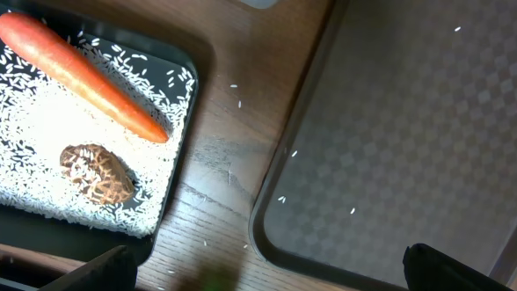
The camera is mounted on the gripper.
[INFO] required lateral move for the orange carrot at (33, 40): left
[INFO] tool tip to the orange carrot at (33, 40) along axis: 15.1 cm
